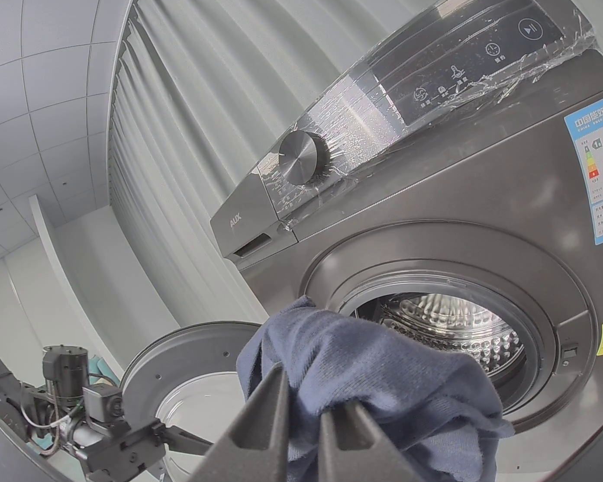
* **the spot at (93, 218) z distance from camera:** 121.3 in
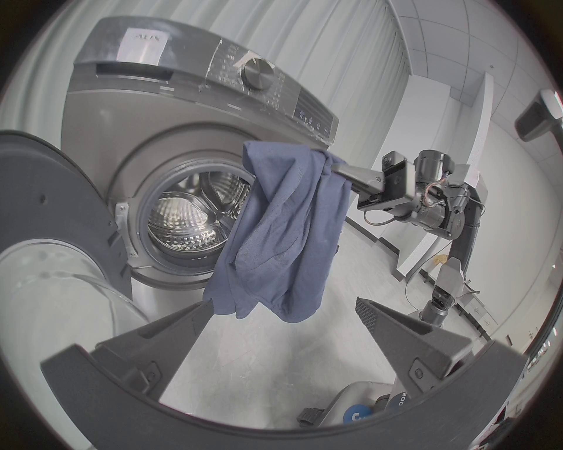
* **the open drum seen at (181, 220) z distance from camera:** 21.9 in
